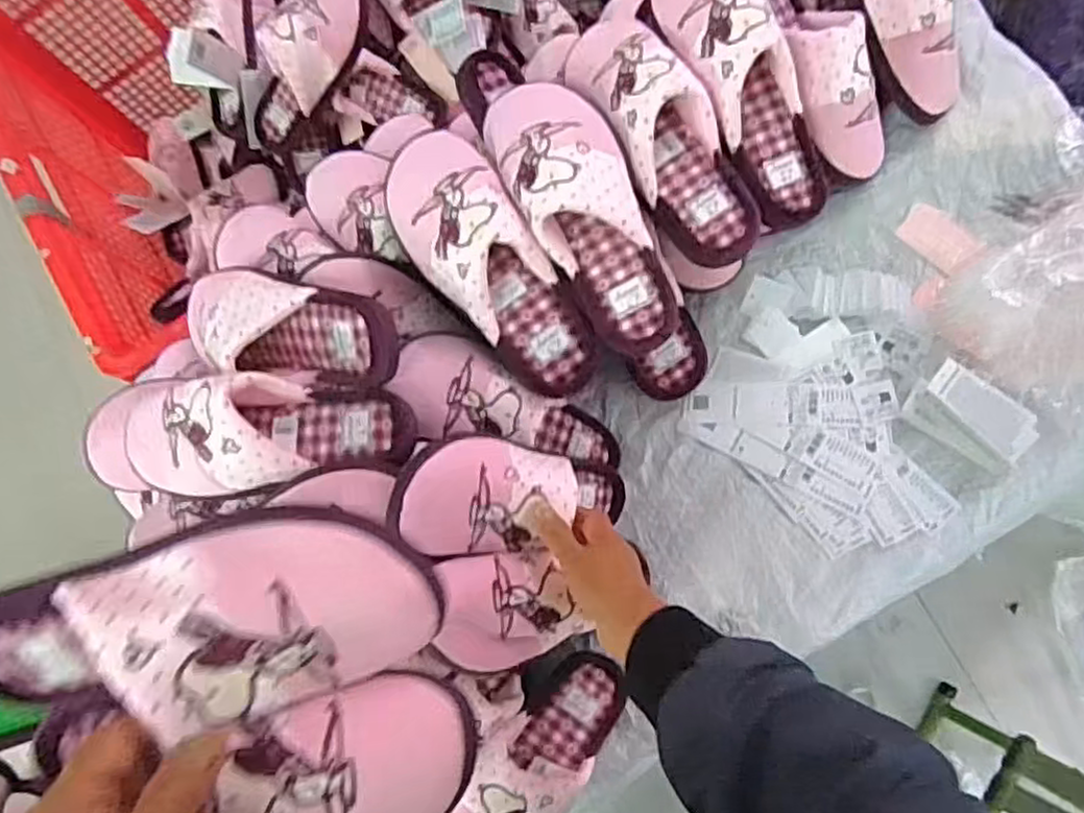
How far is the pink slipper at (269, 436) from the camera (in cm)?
59.7
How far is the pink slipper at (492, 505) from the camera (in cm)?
61.4
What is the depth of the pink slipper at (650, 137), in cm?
62.0
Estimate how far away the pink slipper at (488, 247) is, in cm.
60.9
